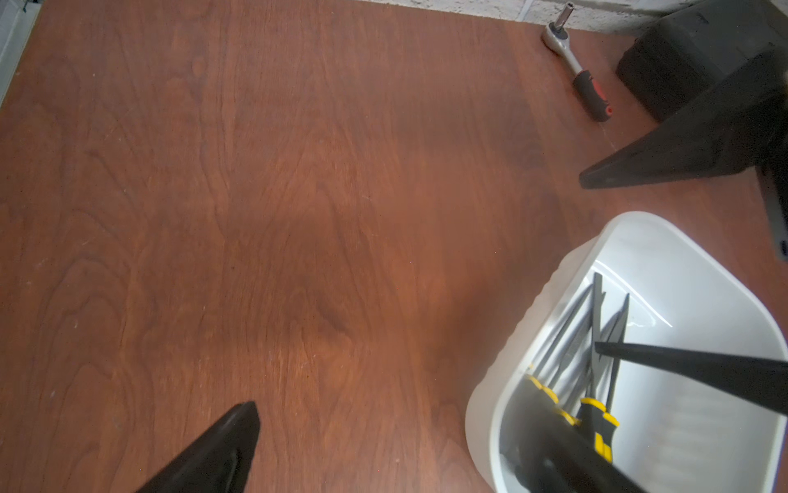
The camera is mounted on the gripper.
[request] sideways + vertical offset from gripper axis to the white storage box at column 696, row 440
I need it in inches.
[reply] Go 10.0 in to the right and 5.9 in down.
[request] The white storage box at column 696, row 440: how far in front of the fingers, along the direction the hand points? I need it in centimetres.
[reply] It's 7.4 cm.
